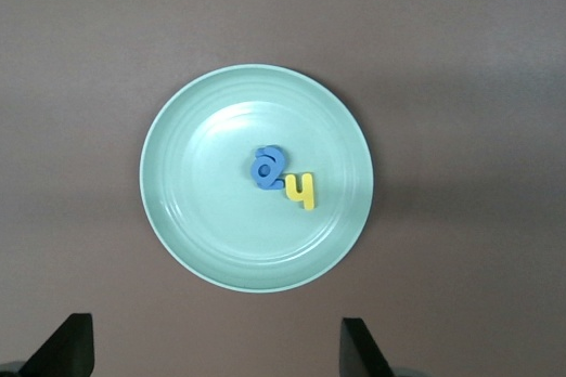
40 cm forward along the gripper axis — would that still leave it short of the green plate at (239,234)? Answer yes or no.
No.
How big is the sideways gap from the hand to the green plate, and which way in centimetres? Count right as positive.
+0.5
